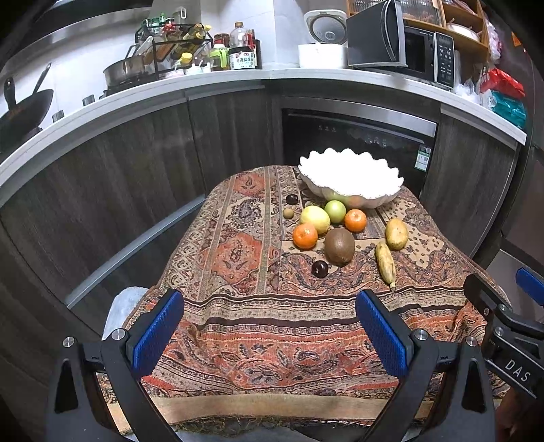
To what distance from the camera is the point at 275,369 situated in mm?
225

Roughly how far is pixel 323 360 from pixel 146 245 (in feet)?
1.825

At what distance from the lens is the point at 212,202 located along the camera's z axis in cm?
53.4

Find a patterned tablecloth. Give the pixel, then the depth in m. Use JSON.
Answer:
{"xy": [272, 313], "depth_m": 0.287}

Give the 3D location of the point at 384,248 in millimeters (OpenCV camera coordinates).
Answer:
(211, 31, 338)

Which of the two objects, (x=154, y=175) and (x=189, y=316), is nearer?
(x=189, y=316)

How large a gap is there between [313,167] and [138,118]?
1.636ft

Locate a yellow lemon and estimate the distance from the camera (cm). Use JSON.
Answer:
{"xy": [315, 219], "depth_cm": 39.2}

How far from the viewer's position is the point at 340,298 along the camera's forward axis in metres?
0.298

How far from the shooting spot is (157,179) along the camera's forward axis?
1.678ft

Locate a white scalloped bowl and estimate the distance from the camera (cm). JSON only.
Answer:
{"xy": [350, 177], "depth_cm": 57.3}

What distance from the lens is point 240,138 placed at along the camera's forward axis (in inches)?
27.72

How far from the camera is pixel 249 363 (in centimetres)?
23.1

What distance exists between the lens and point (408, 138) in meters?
0.520

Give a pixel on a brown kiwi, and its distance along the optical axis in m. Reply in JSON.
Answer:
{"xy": [339, 247], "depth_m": 0.332}

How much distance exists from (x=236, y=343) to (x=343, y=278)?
199 mm

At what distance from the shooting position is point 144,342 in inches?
2.51

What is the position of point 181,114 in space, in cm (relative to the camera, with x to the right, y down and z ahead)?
(-24.4, -32.7, 48.2)

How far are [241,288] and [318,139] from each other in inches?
25.61

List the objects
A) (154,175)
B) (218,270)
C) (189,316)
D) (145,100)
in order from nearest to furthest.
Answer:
(189,316) → (218,270) → (145,100) → (154,175)

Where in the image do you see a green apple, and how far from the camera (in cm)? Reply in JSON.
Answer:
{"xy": [335, 211], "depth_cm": 42.0}

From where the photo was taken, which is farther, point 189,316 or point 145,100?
point 145,100
